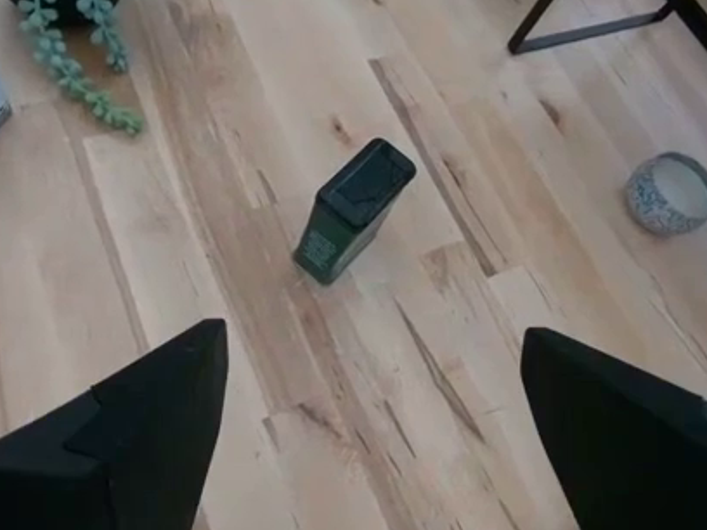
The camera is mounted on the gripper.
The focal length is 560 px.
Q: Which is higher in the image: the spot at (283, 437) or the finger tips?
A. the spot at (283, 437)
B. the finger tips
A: B
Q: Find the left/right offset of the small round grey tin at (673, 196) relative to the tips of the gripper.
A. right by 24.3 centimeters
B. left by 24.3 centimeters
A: A
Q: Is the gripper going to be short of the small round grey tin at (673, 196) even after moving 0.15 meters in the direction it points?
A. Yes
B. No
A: A
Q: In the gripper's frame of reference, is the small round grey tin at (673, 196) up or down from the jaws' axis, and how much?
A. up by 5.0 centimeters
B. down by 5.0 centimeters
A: B
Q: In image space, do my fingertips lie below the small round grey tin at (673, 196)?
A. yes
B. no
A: A
